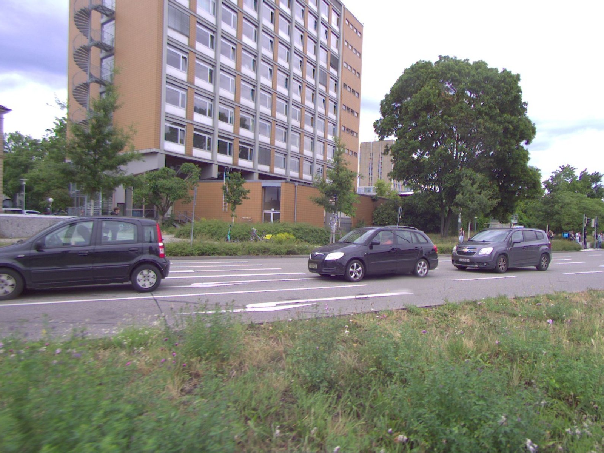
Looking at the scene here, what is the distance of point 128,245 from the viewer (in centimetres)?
748

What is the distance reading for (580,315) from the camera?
5454mm

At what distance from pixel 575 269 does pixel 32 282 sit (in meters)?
16.5

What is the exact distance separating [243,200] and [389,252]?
87.0 ft

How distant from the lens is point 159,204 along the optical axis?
42.4 m

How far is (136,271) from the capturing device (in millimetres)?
7568

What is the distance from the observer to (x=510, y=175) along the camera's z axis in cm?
3605

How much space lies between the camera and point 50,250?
6.91 metres

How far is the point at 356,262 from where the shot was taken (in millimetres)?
9877

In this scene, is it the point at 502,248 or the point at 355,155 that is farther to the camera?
the point at 355,155

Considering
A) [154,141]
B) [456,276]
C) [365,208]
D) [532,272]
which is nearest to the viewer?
[456,276]

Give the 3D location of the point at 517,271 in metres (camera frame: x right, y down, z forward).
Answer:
(7.31, 1.46, 12.41)

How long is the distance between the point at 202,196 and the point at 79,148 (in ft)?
76.7

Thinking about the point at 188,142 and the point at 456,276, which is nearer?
the point at 456,276

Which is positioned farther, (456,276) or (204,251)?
(204,251)

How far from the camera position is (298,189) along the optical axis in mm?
35227

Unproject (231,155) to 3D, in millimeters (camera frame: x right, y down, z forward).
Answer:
(-8370, -8130, 44650)

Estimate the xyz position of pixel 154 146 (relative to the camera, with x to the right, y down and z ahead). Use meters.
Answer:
(-14.06, -7.31, 35.94)

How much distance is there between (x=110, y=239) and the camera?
7440mm

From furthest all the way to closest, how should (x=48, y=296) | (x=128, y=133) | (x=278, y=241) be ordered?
(x=278, y=241) → (x=128, y=133) → (x=48, y=296)

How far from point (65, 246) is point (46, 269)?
0.49m

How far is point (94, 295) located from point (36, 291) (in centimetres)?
135

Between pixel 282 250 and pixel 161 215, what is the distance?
2129cm
